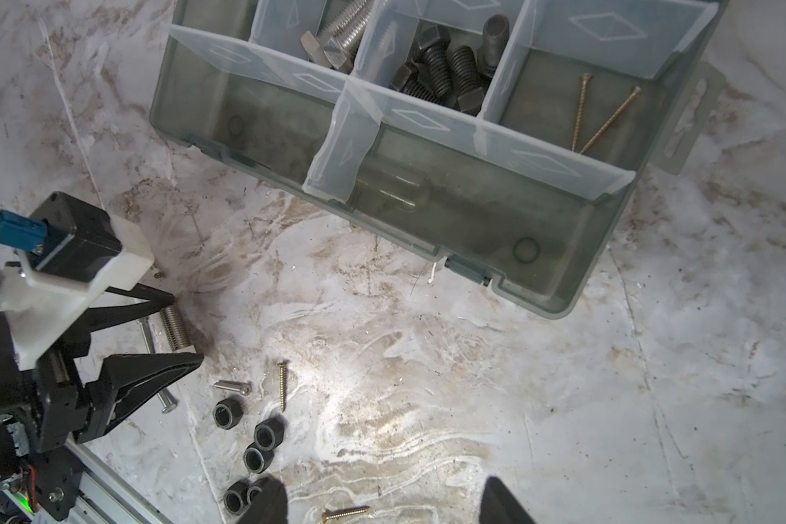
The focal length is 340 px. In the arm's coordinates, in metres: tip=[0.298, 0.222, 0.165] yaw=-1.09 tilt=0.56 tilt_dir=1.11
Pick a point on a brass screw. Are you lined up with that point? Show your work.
Brass screw: at (636, 90)
Spot straight below the gripper: (455, 376)
Gap right in the picture ≈ 0.100 m
Gap up in the picture ≈ 0.157 m
Picture right, in the arm's axes = (cos(yaw), sin(yaw)) = (cos(-1.09), sin(-1.09)) = (0.462, -0.887)
Picture up, in the arm's axes = (-sin(yaw), cos(yaw)) = (0.887, 0.462)
Move = gap right · picture right + gap up · picture up = 0.100 · (0.462, -0.887) + 0.157 · (0.887, 0.462) = (0.185, -0.016) m
Target = tip + move = (0.298, 0.222) + (0.185, -0.016) = (0.483, 0.206) m
Distance to move = √(0.185² + (-0.016)²) = 0.186 m
Lined up (within 0.02 m)? 0.186 ≥ 0.02, so no
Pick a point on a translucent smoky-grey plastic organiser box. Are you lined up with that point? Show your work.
Translucent smoky-grey plastic organiser box: at (478, 191)
Spot straight below the gripper: (455, 376)
Gap right in the picture ≈ 0.015 m
Gap up in the picture ≈ 0.115 m
Picture right, in the arm's axes = (cos(yaw), sin(yaw)) = (cos(-1.09), sin(-1.09)) = (0.462, -0.887)
Picture up, in the arm's axes = (-sin(yaw), cos(yaw)) = (0.887, 0.462)
Move = gap right · picture right + gap up · picture up = 0.015 · (0.462, -0.887) + 0.115 · (0.887, 0.462) = (0.109, 0.040) m
Target = tip + move = (0.298, 0.222) + (0.109, 0.040) = (0.407, 0.262) m
Distance to move = √(0.109² + 0.040²) = 0.116 m
Lined up (within 0.02 m)? 0.116 ≥ 0.02, so no
